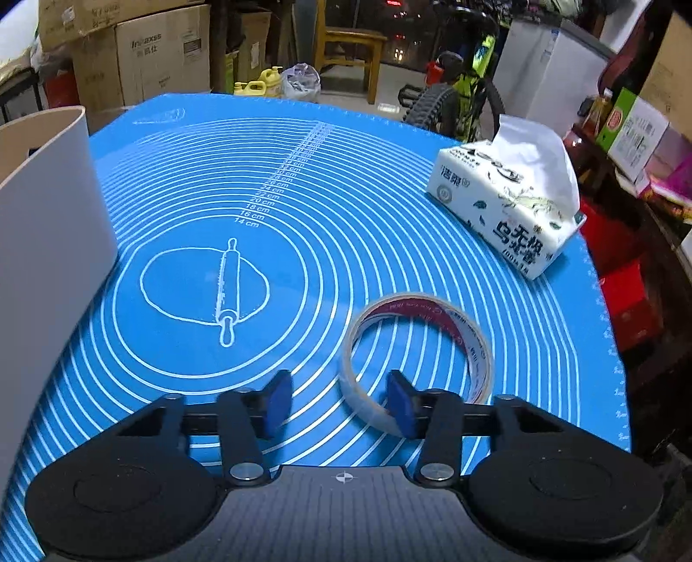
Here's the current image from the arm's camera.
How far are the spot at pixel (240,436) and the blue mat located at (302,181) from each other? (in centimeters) Around 26.2 centimetres.
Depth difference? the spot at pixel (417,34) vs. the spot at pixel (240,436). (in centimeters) Around 202.9 centimetres.
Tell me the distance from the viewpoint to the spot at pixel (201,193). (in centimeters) Around 26.1 centimetres.
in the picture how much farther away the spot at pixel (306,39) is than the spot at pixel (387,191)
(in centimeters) Around 116.4 centimetres.
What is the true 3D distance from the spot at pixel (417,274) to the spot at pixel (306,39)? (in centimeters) Around 201.4 centimetres.
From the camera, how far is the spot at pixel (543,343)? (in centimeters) Around 21.2 centimetres.
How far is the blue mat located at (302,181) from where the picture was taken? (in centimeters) Around 28.6 centimetres.
